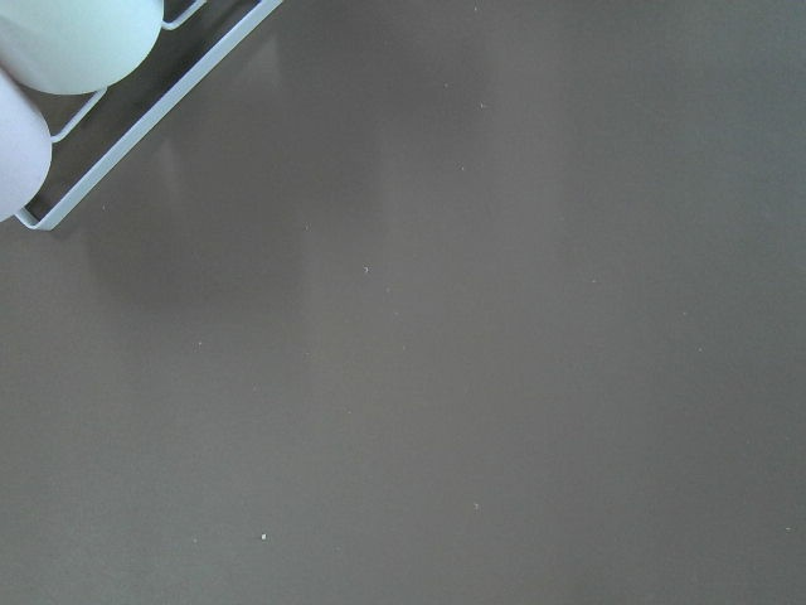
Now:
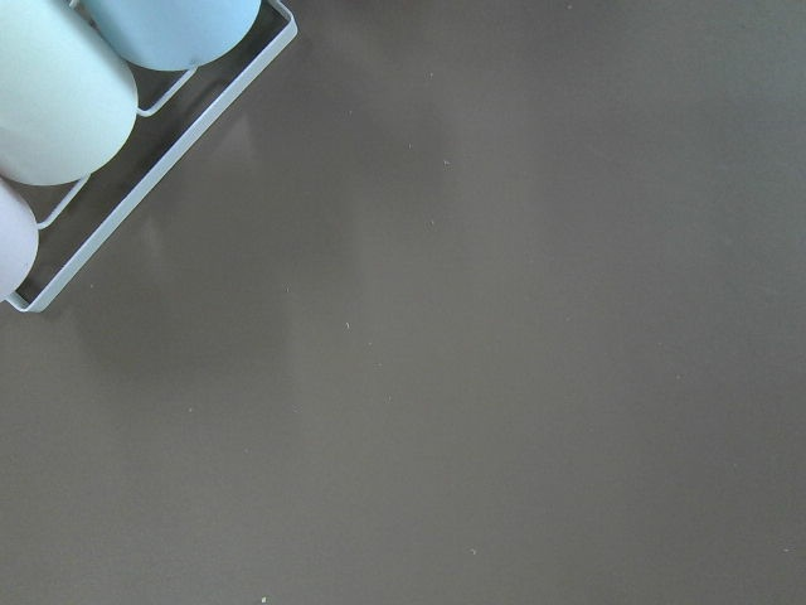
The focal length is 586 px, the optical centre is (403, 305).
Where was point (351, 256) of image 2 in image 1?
[376, 198]
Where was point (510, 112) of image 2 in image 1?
[556, 56]
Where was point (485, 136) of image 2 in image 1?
[527, 80]
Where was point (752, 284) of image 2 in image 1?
[789, 260]
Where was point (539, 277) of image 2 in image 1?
[569, 236]
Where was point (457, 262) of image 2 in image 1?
[485, 213]
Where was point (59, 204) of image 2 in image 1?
[74, 117]
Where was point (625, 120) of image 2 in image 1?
[677, 74]
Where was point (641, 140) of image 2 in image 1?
[692, 98]
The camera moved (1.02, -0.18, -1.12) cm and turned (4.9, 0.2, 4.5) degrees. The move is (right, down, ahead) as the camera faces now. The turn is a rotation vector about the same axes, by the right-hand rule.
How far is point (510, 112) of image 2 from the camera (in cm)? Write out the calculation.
In image 1: (556, 56)
Lens distortion: small
With the camera's turn undone = (556, 56) rotated by (-4.9, -0.2, -4.5) degrees = (531, 103)
Shift in x = 531 − 510 = 21 px
Pixels from centre = 531 − 403 = 128 px
Depth = (focal length × move right − pixels from centre × move ahead) ÷ shift = (586 × 1.02 − 128 × (-1.12)) ÷ 21 = (597.72 − (-143.36)) ÷ 21 = 741.08 ÷ 21 = 35.3 cm
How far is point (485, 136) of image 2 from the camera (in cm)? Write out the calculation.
In image 1: (527, 80)
Lens distortion: small
With the camera's turn undone = (527, 80) rotated by (-4.9, -0.2, -4.5) degrees = (506, 127)
Shift in x = 506 − 485 = 21 px
Pixels from centre = 506 − 403 = 103 px
Depth = (focal length × move right − pixels from centre × move ahead) ÷ shift = (586 × 1.02 − 103 × (-1.12)) ÷ 21 = (597.72 − (-115.36)) ÷ 21 = 713.08 ÷ 21 = 34.0 cm
